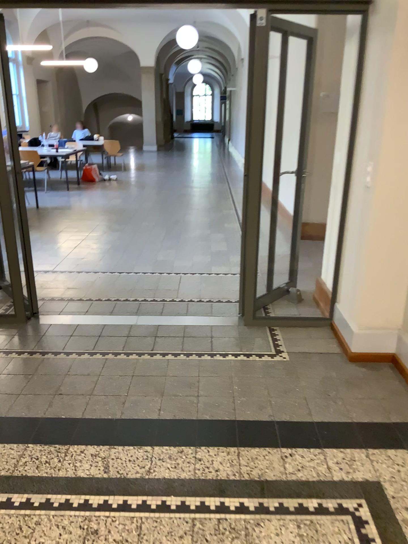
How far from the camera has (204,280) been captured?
14.0 feet

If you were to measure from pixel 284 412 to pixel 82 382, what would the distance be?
46.1 inches

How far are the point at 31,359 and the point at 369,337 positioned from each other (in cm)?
217

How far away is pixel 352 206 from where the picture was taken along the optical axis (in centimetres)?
298

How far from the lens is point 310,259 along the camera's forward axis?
500 cm

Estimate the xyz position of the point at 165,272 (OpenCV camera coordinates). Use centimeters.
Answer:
(-37, 6, 448)

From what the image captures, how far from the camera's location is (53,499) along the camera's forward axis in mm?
1849

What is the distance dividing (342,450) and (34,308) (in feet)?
7.87

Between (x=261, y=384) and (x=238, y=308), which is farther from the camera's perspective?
(x=238, y=308)

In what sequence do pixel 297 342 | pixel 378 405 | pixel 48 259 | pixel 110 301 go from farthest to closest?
pixel 48 259 → pixel 110 301 → pixel 297 342 → pixel 378 405

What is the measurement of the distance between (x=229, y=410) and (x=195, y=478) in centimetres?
51

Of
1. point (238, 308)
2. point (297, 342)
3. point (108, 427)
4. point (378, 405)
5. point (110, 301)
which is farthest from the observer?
point (110, 301)

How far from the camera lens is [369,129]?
8.61ft

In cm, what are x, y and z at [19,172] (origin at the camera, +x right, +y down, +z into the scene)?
(-130, -66, 319)

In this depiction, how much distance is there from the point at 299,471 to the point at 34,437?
1.27 meters

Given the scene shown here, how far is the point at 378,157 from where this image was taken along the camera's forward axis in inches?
101

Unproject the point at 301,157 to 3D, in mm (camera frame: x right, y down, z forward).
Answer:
(778, -858, 3562)

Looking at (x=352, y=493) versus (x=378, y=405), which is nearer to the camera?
(x=352, y=493)

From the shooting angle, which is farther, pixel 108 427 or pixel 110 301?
pixel 110 301

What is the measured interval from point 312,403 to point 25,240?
228 centimetres

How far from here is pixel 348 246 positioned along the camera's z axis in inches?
120

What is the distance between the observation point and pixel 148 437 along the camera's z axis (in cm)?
220

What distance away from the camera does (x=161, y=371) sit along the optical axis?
2793 mm
